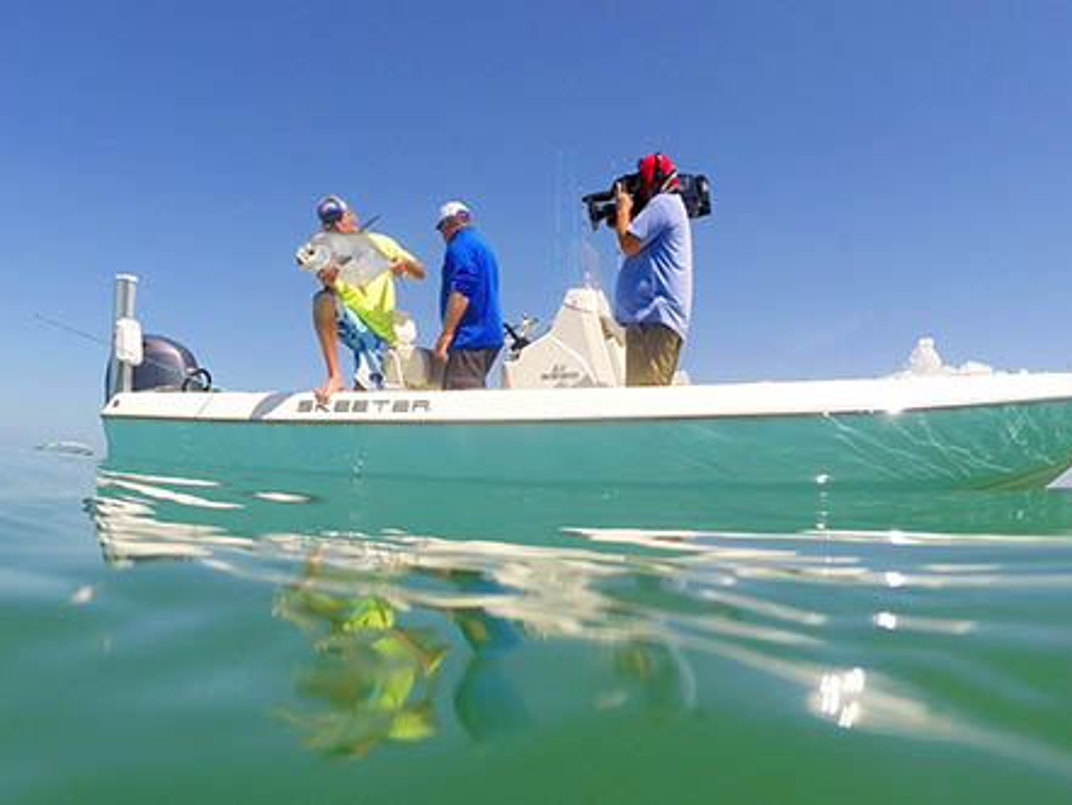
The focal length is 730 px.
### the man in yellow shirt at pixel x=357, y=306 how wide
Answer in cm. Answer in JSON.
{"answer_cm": 54}

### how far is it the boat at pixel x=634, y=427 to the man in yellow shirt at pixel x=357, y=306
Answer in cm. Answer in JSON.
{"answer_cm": 230}

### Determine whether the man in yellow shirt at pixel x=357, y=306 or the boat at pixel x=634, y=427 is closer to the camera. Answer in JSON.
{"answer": "boat"}

